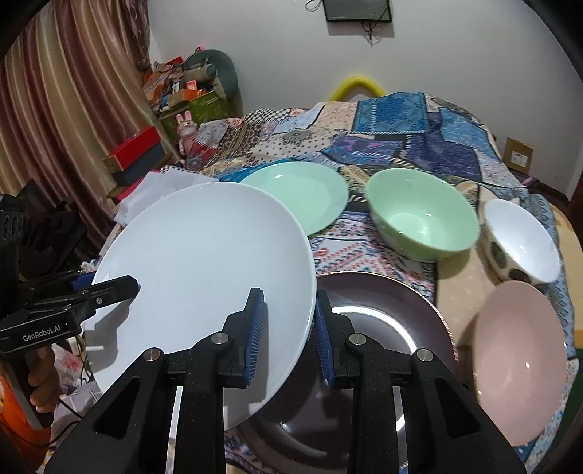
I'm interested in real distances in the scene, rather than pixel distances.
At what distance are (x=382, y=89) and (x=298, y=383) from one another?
1.600 meters

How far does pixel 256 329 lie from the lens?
0.093 meters

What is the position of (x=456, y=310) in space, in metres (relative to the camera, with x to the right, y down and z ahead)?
(0.169, 0.067, 0.167)

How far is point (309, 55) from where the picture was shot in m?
1.108

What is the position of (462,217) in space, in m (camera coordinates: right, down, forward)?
(0.218, -0.031, 0.211)

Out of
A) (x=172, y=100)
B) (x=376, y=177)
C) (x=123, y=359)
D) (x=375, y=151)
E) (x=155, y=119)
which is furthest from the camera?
(x=155, y=119)

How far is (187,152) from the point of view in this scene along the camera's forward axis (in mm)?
955

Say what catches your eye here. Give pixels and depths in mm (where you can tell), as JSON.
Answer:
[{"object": "mint green plate", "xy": [302, 190], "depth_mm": 355}, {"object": "curtain", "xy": [73, 109]}, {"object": "pink bowl", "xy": [517, 365]}, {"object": "boxes", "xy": [139, 153], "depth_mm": 829}, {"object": "dark plate", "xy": [383, 321], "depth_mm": 176}, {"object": "white spotted bowl", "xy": [521, 241]}]

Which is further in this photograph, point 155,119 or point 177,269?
point 155,119

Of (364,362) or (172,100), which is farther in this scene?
(172,100)

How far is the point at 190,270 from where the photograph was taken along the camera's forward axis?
163 millimetres

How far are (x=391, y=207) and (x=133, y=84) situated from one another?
6.244ft

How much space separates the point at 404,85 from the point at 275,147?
1.175 metres

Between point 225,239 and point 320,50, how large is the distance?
5.119 feet

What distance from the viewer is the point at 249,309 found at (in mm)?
100

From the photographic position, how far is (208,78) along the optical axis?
1.267 m

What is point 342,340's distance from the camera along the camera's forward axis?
0.079m

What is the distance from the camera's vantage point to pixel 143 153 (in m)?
0.854
